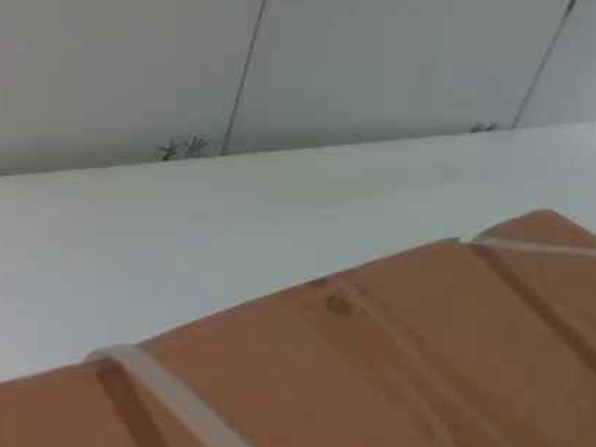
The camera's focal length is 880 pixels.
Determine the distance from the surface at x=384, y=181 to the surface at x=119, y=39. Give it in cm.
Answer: 28.1
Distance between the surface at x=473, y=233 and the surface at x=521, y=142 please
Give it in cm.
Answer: 27.1
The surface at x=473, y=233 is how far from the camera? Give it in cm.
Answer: 76.5
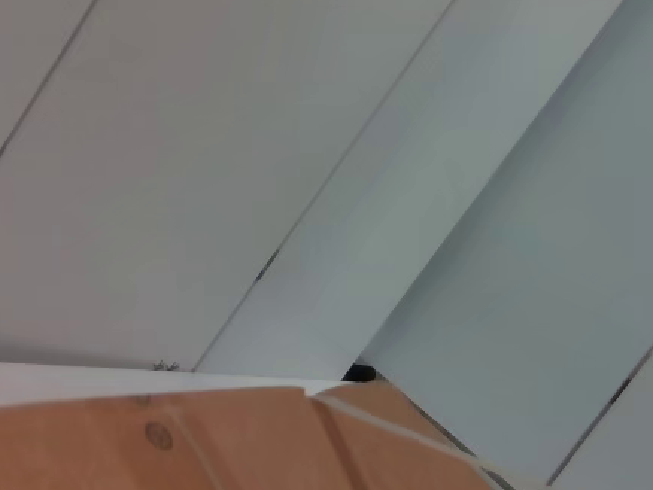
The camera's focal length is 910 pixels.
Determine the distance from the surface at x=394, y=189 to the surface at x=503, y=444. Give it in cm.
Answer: 42.3
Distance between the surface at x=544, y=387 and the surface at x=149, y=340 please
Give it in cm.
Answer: 58.5
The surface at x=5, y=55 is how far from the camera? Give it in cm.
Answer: 66.7
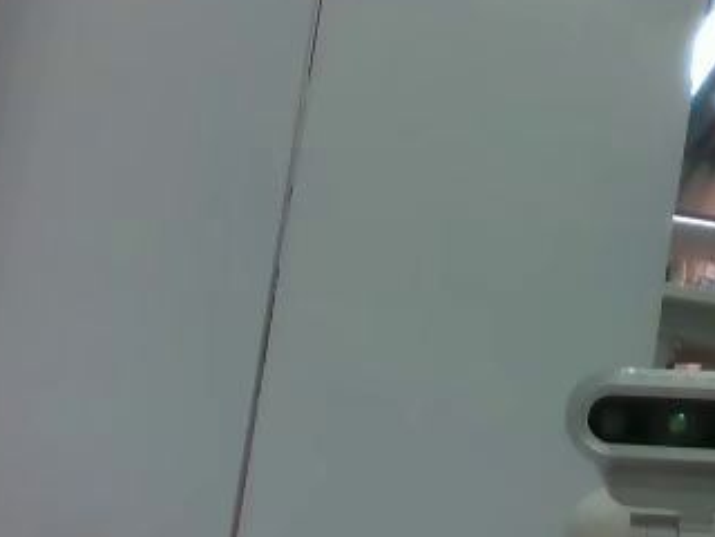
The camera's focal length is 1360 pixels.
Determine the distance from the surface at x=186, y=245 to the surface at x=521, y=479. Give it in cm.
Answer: 38.7
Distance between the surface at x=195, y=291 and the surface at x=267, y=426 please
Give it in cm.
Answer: 14.5
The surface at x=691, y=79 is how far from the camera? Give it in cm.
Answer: 125.7
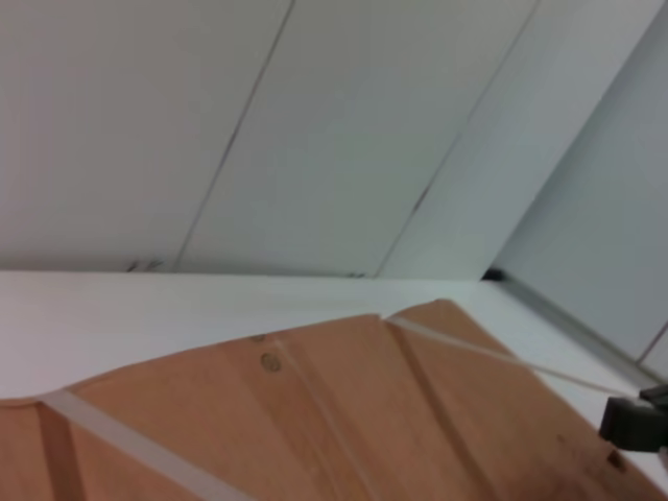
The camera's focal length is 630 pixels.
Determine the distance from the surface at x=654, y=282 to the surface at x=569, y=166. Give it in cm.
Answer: 27.0
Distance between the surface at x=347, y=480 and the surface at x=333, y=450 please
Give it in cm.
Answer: 3.2
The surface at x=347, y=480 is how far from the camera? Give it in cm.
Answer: 51.8
